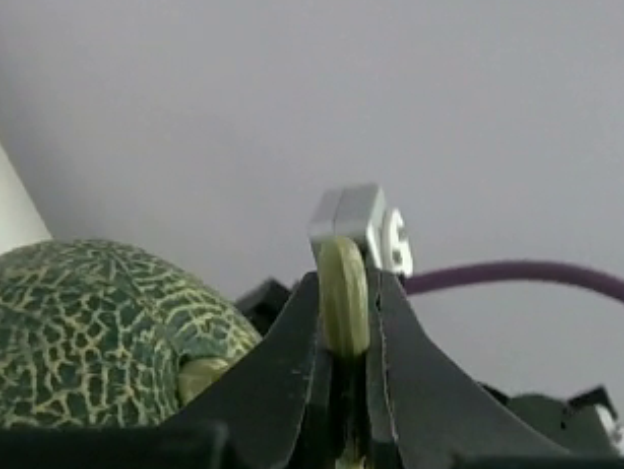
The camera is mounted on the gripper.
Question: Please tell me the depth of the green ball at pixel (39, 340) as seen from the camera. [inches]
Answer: 7.0

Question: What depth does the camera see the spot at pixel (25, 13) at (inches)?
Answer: 28.8

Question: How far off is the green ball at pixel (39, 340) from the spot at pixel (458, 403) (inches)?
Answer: 4.7

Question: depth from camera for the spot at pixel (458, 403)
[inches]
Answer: 3.4

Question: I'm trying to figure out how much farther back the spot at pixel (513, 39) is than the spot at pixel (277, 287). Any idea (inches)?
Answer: 14.4

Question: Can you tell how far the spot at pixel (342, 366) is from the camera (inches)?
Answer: 4.0

